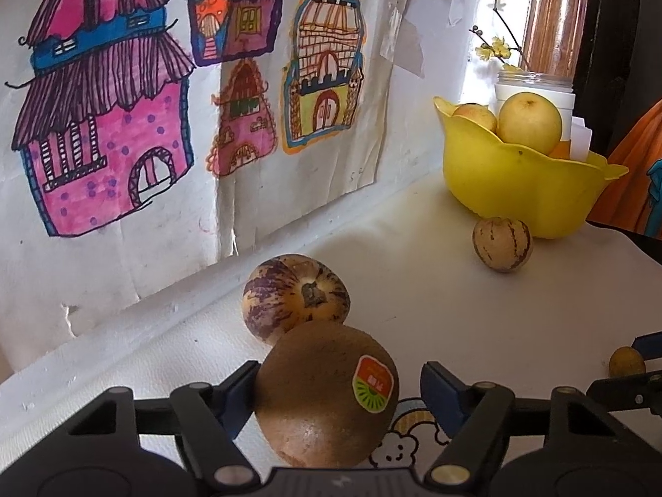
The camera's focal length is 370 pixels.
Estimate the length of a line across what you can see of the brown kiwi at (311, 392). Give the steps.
Physical span: about 5.5 cm
Opposite edges: (254, 390), (398, 397)
Span in the image = sqrt((398 - 254)^2 + (397 - 390)^2) = 144 px
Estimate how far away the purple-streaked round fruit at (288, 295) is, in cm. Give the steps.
Physical span: about 5.2 cm
Opposite edges: (242, 310), (341, 280)
Span in the image = sqrt((341 - 242)^2 + (310 - 280)^2) = 103 px
Depth = focal length * physical span / span in the image = 370 * 5.2 / 103 = 18.7 cm
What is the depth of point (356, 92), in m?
0.240
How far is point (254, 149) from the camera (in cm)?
18.4
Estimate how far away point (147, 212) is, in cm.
14.4
